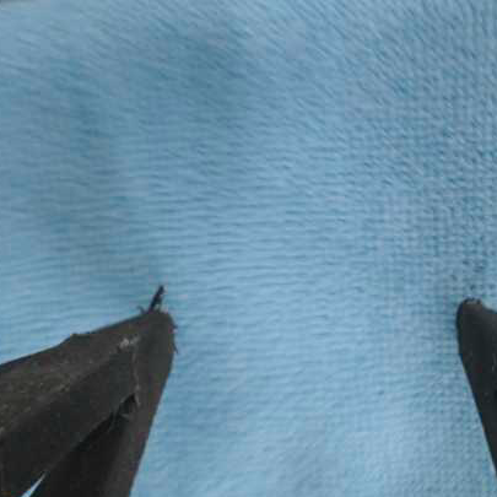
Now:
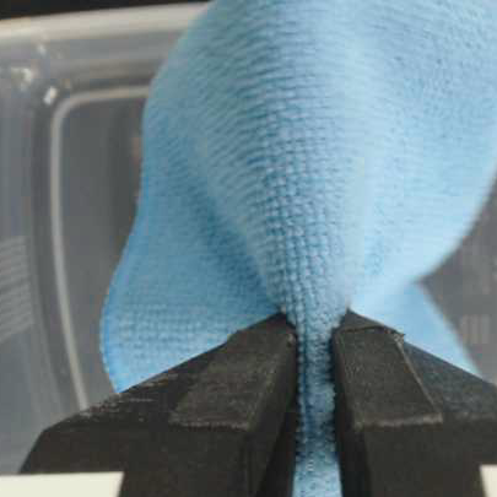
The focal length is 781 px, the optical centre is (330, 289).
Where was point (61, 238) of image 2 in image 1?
out of view
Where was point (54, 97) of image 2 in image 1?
out of view
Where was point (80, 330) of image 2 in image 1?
out of view
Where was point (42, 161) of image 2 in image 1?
out of view
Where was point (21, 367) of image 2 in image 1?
out of view
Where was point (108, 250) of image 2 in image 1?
out of view
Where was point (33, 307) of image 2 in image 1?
out of view
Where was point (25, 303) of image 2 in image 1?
out of view
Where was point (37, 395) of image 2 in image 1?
out of view
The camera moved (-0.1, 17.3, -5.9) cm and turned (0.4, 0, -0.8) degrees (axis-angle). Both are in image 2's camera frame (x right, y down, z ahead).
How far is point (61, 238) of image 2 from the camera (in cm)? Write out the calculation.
Match in image 1: out of view, so can't triangulate
Depth by eye ≈ 25.4 cm
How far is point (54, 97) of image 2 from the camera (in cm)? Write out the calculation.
Match in image 1: out of view, so can't triangulate
Depth by eye ≈ 24.3 cm
